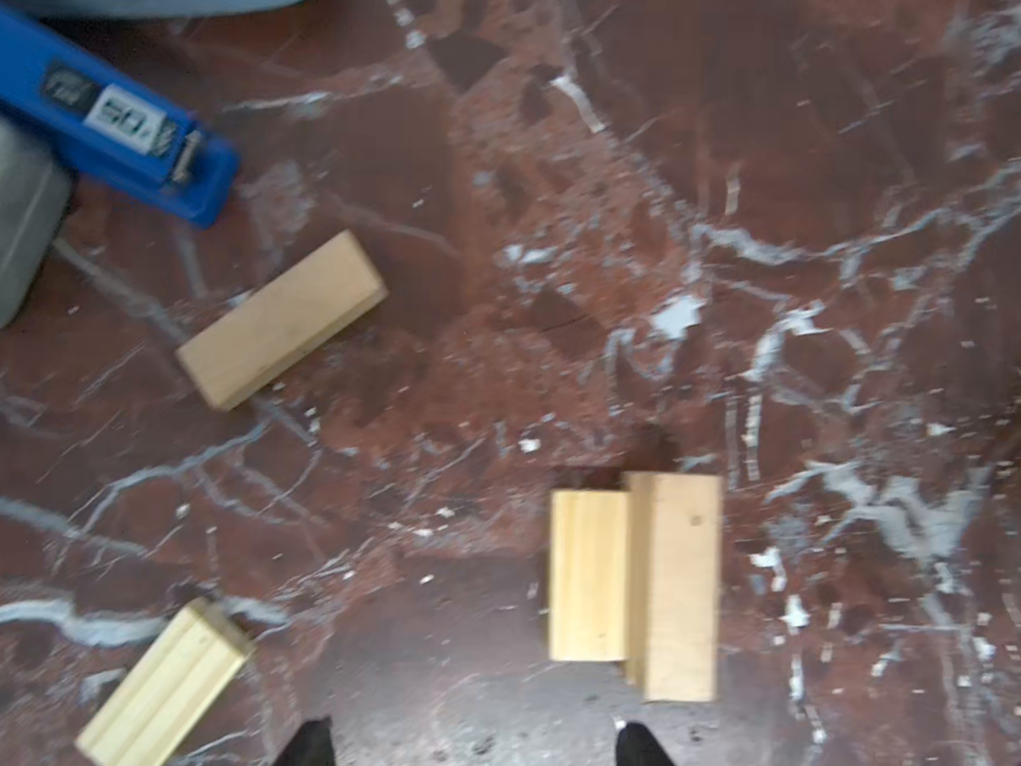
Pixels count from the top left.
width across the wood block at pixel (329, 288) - 28 millimetres
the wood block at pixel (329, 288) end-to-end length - 77 millimetres
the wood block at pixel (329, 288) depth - 213 millimetres
